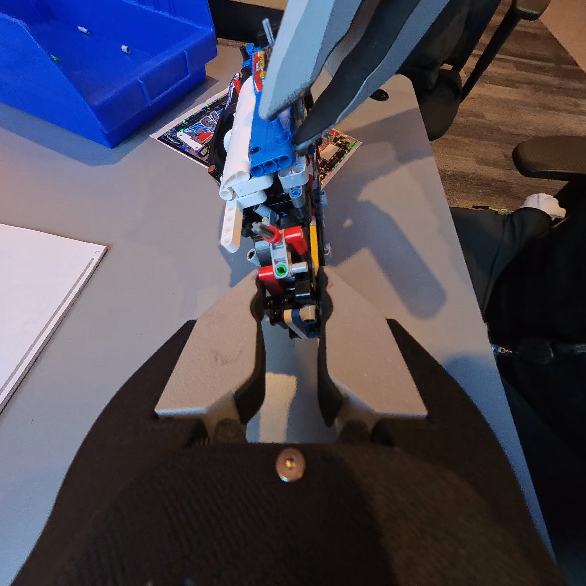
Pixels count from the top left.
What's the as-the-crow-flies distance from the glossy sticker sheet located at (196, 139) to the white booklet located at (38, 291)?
222 mm
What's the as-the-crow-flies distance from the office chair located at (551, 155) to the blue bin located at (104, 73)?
658 mm
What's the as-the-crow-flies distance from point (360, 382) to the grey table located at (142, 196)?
272 mm
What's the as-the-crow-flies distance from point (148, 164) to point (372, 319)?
294 mm
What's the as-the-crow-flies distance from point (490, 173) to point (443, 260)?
1683 mm
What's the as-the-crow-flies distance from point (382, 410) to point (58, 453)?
201 mm
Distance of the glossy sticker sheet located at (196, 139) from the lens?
290 mm
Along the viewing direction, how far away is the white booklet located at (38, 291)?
191 mm
